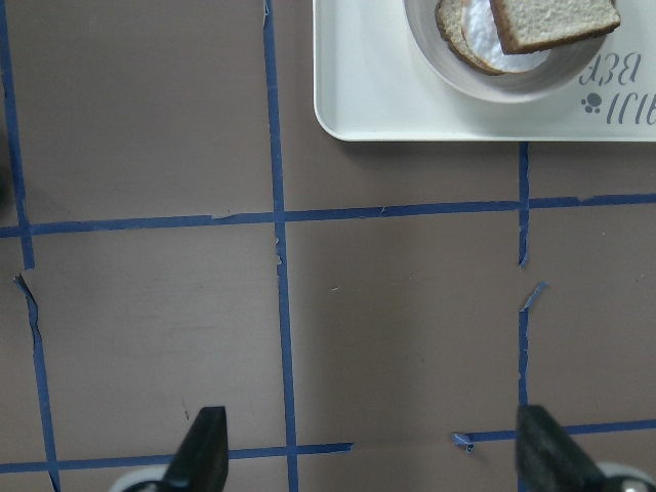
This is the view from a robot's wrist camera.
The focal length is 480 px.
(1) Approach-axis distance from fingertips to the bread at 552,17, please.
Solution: 27.1 cm
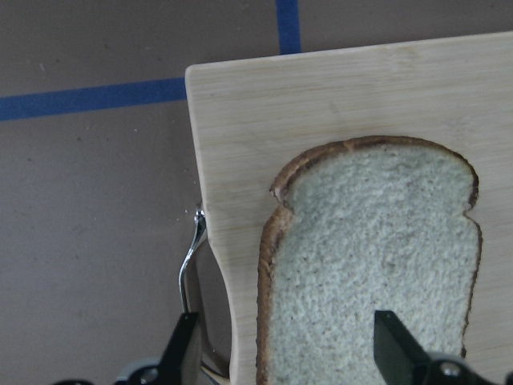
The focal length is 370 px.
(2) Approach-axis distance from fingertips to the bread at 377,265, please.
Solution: 1.7 cm
